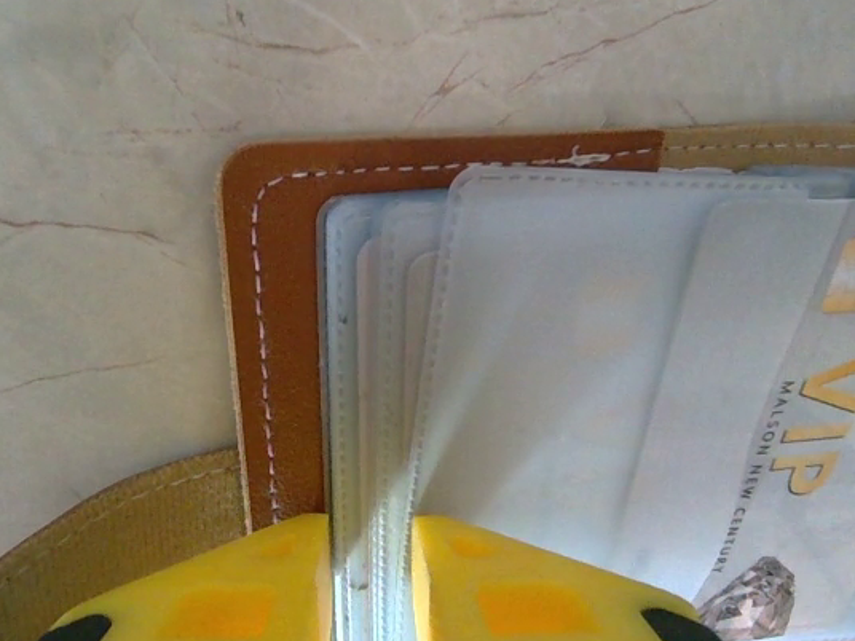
Q1. If this photo were mirrored left-to-right, would the tan strap at (x=169, y=514) then appear to the left of the pale VIP card at (x=807, y=519)?
(1) no (2) yes
A1. 1

Q2. If a scanner swept across the photo starting from its right edge, which would it reach first, the pale VIP card at (x=807, y=519) or the tan strap at (x=169, y=514)?
(1) the tan strap (2) the pale VIP card
A2. 2

